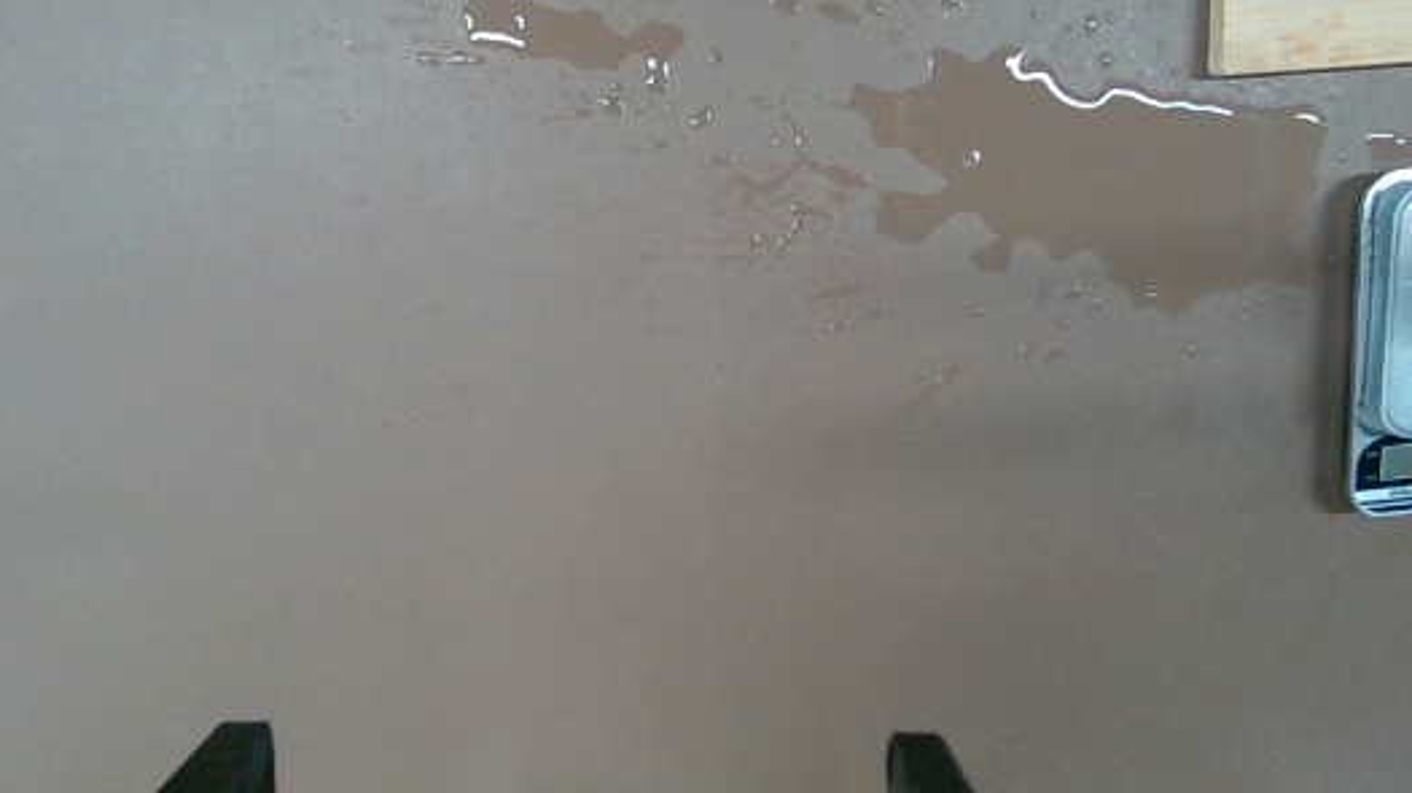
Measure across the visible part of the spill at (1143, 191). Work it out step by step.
Actual size ~ 25.1 cm
Endpoints: (876, 138), (1298, 222)
Size in the image = sqrt((1298 - 876)**2 + (222 - 138)**2) = 430 px
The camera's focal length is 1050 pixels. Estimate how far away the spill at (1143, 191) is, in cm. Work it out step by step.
Depth = focal length * actual size / size in the image = 1050 * 25.1 / 430 = 61.3 cm
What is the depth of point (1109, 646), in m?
0.66
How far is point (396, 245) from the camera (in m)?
0.60
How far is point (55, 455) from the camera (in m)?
0.62
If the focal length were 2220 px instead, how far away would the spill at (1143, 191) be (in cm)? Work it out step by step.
Depth = focal length * actual size / size in the image = 2220 * 25.1 / 430 = 129.6 cm
